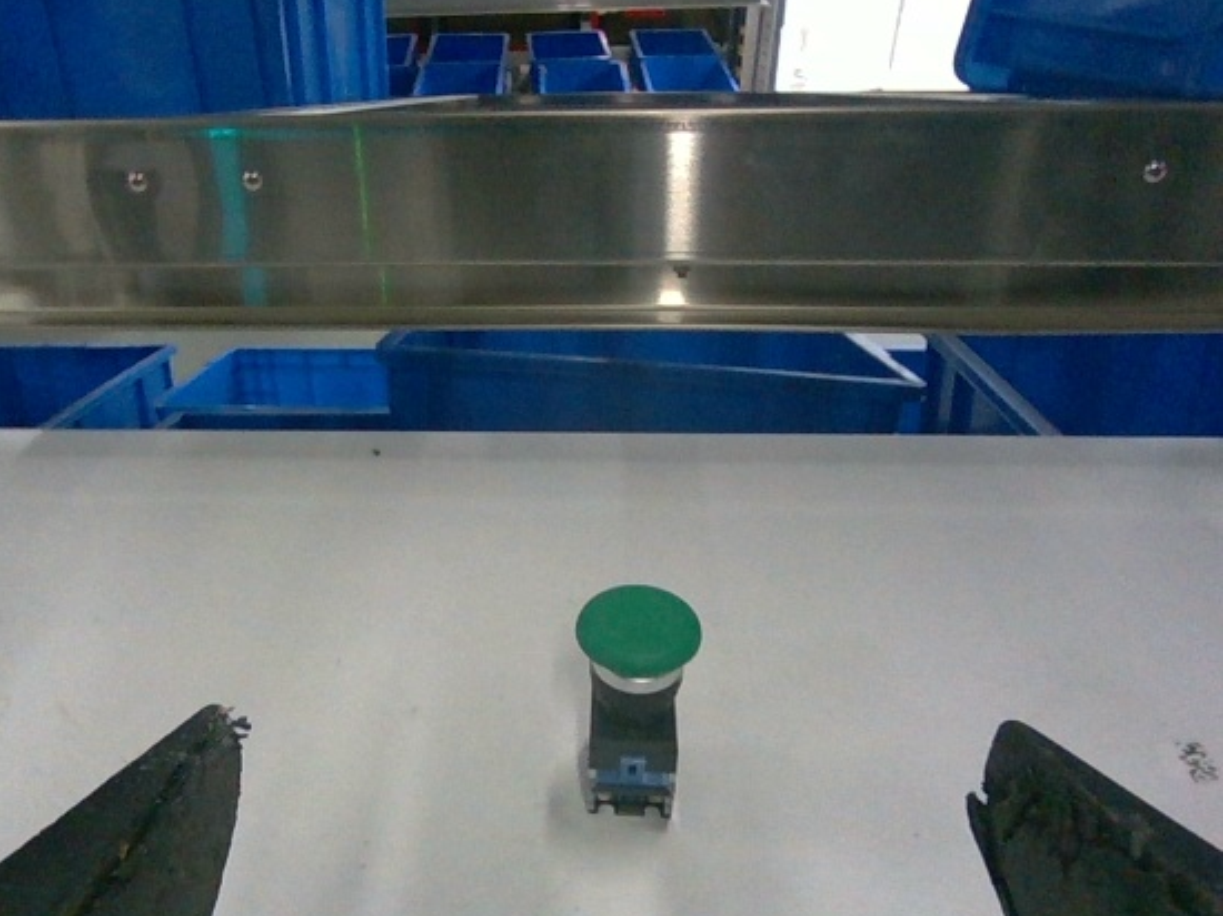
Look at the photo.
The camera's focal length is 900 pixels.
the green button grasp width (inches) ... 1.5
distant one of the deep blue container at (1032,41), the green button ... deep blue container
the blue bin at (454,381) / the deep blue container at (1032,41) distance (inches) ... 18.6
viewer distance to the blue bin at (454,381) (inches) ... 30.9
